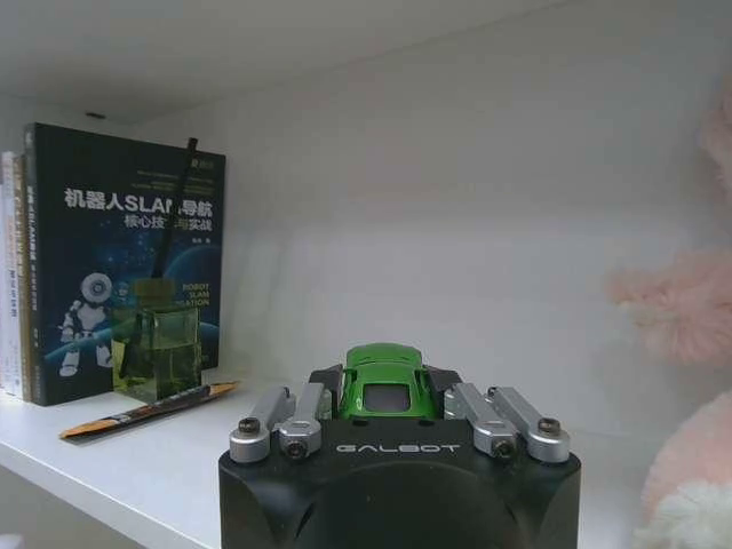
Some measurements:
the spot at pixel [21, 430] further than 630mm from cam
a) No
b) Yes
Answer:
a) No
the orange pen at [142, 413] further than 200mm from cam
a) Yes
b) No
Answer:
a) Yes
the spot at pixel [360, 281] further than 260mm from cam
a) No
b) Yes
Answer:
b) Yes
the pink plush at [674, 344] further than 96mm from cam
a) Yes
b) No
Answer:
a) Yes
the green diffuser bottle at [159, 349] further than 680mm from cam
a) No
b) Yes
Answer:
a) No
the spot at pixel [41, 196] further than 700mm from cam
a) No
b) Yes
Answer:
a) No
